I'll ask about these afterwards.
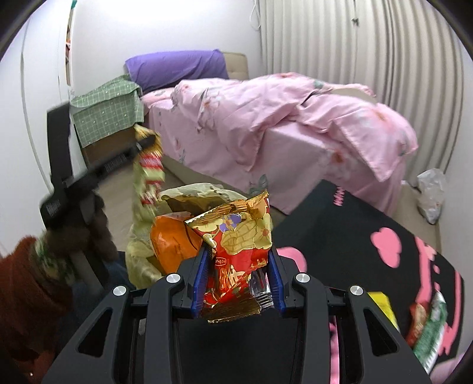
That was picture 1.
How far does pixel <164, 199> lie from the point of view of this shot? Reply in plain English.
From the look of it, pixel <164, 199> is 33.0cm from the camera.

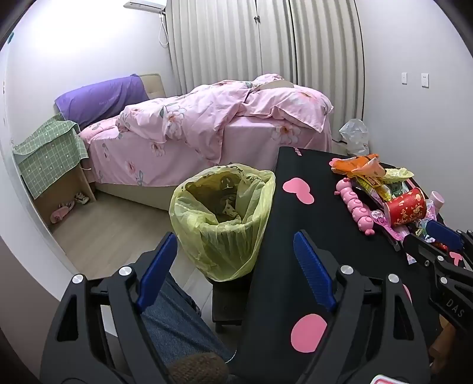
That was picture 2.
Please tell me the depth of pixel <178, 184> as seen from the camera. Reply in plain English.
From the look of it, pixel <178, 184> is 90.4cm from the camera.

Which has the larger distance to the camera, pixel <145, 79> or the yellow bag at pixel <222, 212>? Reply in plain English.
From the camera's viewpoint, the farther of pixel <145, 79> and the yellow bag at pixel <222, 212> is pixel <145, 79>.

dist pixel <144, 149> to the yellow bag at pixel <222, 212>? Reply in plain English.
Between pixel <144, 149> and the yellow bag at pixel <222, 212>, the distance is 65.3cm.

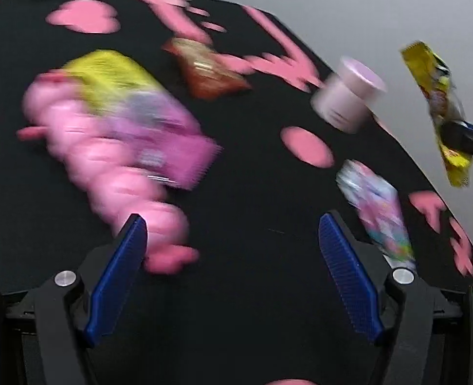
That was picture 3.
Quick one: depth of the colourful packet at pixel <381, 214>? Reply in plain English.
The colourful packet at pixel <381, 214> is at a depth of 23.5cm.

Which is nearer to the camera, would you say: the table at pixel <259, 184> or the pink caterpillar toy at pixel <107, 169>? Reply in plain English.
Comparing the table at pixel <259, 184> and the pink caterpillar toy at pixel <107, 169>, the smaller distance from the camera belongs to the pink caterpillar toy.

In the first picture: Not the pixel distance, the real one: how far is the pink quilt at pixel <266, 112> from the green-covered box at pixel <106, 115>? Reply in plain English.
The vector from the pink quilt at pixel <266, 112> to the green-covered box at pixel <106, 115> has a length of 136.9cm.

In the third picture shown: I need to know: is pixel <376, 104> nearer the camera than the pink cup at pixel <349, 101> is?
No.

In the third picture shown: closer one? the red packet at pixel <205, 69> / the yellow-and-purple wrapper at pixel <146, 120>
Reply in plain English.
Looking at the red packet at pixel <205, 69> and the yellow-and-purple wrapper at pixel <146, 120>, the camera sits closer to the yellow-and-purple wrapper.

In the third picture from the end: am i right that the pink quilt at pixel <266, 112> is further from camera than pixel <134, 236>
Yes.

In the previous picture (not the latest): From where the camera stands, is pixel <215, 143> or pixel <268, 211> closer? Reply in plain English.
From the camera's viewpoint, the closer of pixel <215, 143> and pixel <268, 211> is pixel <268, 211>.

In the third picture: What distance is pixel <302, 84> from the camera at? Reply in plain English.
The z-distance from the camera to pixel <302, 84> is 34.2cm.

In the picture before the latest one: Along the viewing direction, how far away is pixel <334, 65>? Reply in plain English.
Pixel <334, 65> appears at a camera distance of 158.8cm.

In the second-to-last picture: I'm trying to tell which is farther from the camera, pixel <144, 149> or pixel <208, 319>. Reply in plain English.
Between pixel <208, 319> and pixel <144, 149>, the one that lies farther from the camera is pixel <144, 149>.

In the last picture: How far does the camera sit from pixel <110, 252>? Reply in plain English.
The distance between the lens and pixel <110, 252> is 9.0cm.

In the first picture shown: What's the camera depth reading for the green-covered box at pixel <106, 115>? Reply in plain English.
The image puts the green-covered box at pixel <106, 115> at a depth of 109.4cm.

